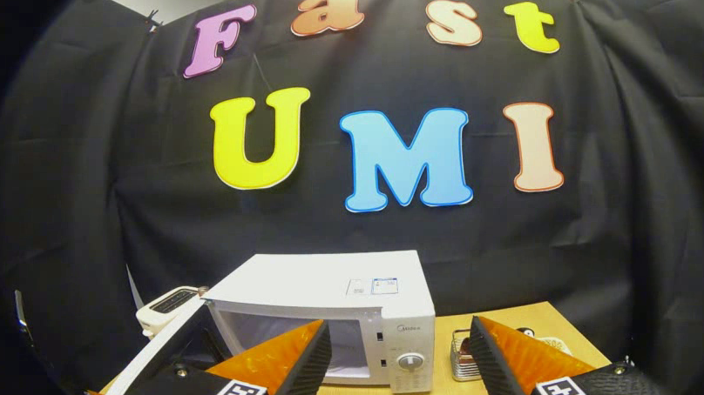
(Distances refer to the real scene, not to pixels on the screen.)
the point at <524, 73> to the point at <428, 295> dist:
31 in
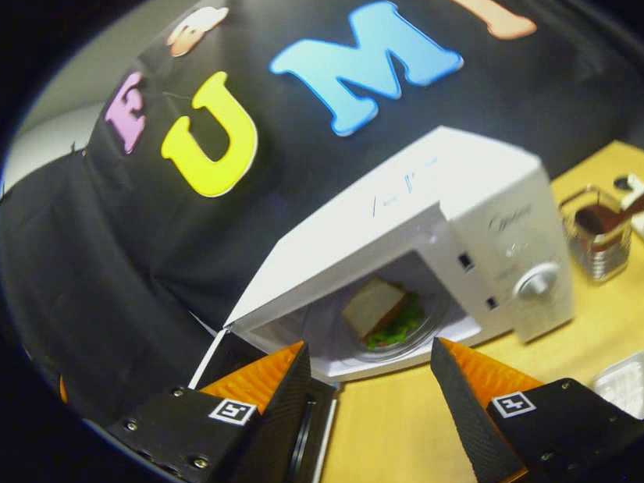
the point at <320, 393> to the point at <392, 118> dist:
24 in
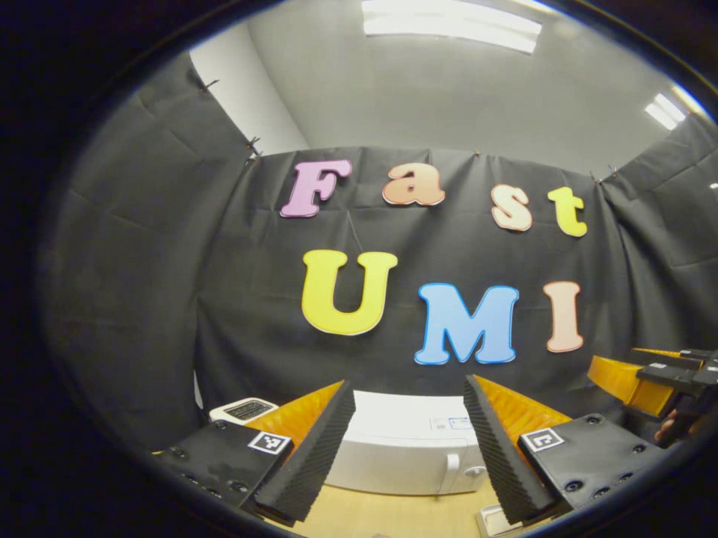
the point at <353, 246> to the point at <573, 178> dist:
49 in
